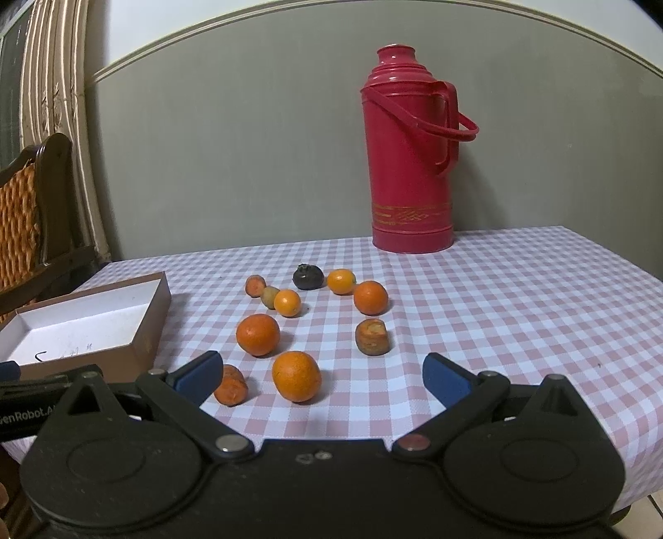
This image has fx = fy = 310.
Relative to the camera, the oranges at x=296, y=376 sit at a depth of 21.2 cm.
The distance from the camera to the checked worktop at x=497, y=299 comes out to 32.7 cm.
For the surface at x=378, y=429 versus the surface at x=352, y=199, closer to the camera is the surface at x=378, y=429.
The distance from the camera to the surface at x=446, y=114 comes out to 39.4 cm.
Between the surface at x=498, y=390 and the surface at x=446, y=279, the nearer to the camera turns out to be the surface at x=498, y=390.
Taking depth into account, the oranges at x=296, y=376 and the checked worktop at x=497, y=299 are 25.8 cm apart.
